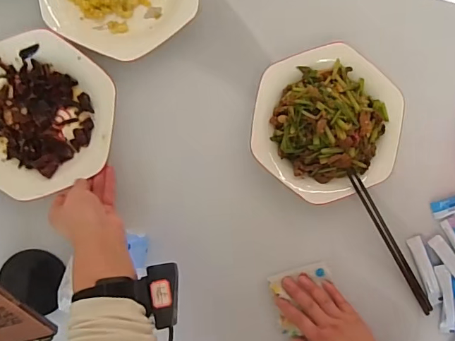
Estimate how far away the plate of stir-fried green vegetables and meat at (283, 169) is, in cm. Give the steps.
Endpoints: (327, 44), (326, 204)
Real size ≈ 22.1 cm
Size in pixels = √((327 − 326)² + (204 − 44)²) = 160 px
Focal length ≈ 420 px
Distance from the camera = focal length × real size / size in pixels = 420 × 22.1 / 160 = 58.0 cm
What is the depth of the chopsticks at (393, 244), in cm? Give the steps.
Endpoints: (350, 171), (430, 313)
Real size ≈ 23.4 cm
Size in pixels = √((430 − 350)² + (313 − 171)²) = 163 px
Distance from the camera = focal length × real size / size in pixels = 420 × 23.4 / 163 = 60.3 cm
